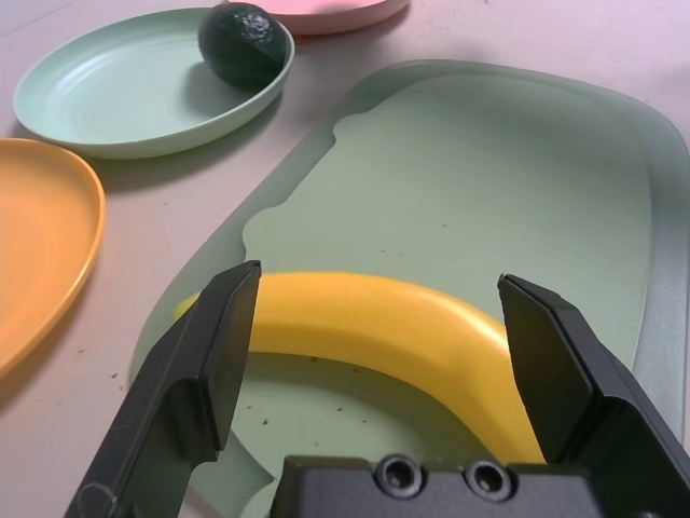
Input: Locate the banana and estimate the distance from the camera (m).
Output: [376, 328], 0.158m
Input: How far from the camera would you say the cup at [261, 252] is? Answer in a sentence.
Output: I can't spot any cup.
